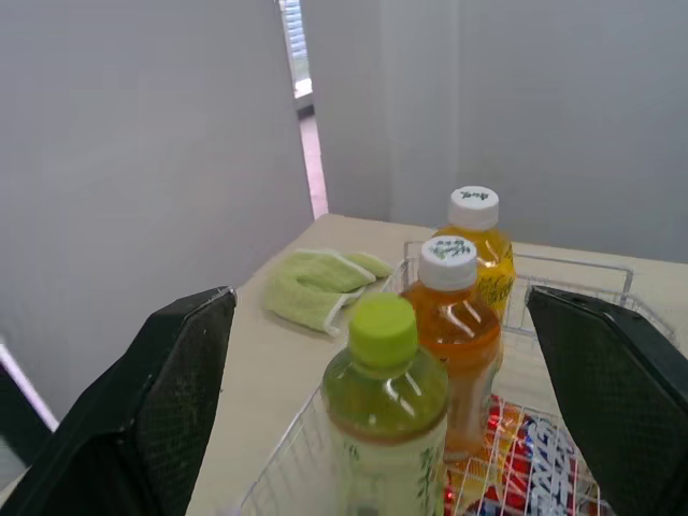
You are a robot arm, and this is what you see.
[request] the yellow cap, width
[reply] 1.2 inches
